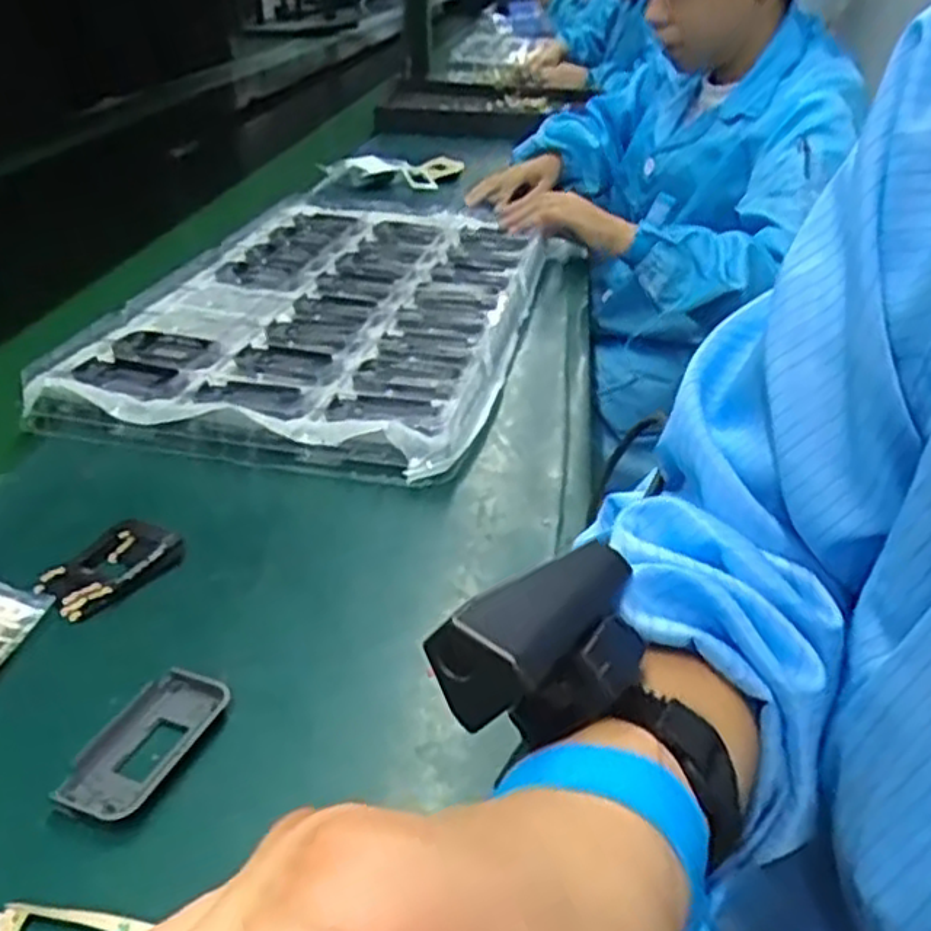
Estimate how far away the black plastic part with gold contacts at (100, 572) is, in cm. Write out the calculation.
Endpoints: (58, 610), (178, 535)
Actual size ≈ 7.5 cm
Apparent size = √((178 - 58)² + (610 - 535)²) = 142 px
Focal length ≈ 880 px
Depth = focal length · actual size / apparent size = 880 · 7.5 / 142 = 46.5 cm
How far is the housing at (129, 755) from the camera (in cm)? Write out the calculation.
Endpoints: (201, 675), (81, 815)
Actual size ≈ 7.6 cm
Apparent size = √((201 - 81)² + (815 - 675)²) = 184 px
Depth = focal length · actual size / apparent size = 880 · 7.6 / 184 = 36.3 cm
